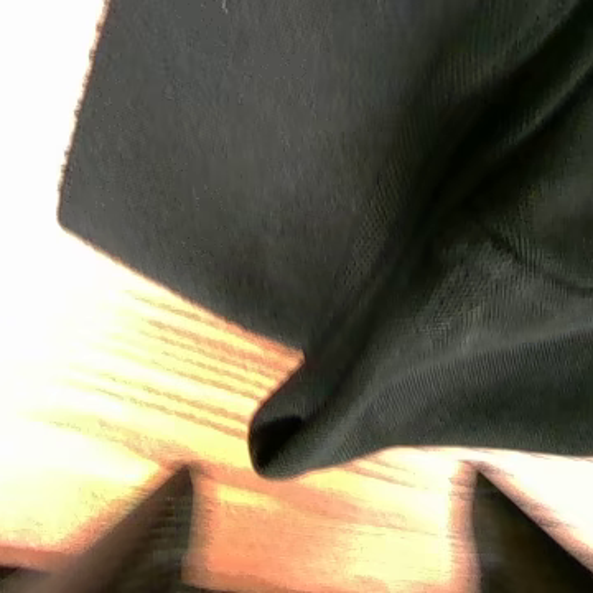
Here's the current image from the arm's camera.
Operator: what correction lines the end effector up with the shirt at (466, 196)? horizontal and vertical
[A] left 3.0 cm, up 4.0 cm
[B] right 3.0 cm, down 4.0 cm
[C] left 3.0 cm, down 4.0 cm
[D] right 3.0 cm, up 4.0 cm
Robot: [D] right 3.0 cm, up 4.0 cm
Operator: Robot, how far forward along the approach axis is the shirt at (466, 196) from your fingertips?
[A] 4.5 cm
[B] 3.0 cm
Robot: [A] 4.5 cm
